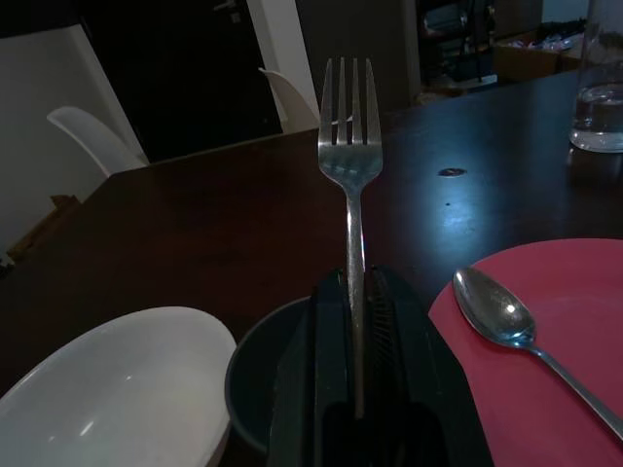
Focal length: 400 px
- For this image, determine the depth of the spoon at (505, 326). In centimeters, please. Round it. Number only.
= 23
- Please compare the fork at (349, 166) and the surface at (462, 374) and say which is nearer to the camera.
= surface at (462, 374)
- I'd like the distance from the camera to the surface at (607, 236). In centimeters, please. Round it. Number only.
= 30
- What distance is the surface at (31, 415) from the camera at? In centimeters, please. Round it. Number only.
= 25
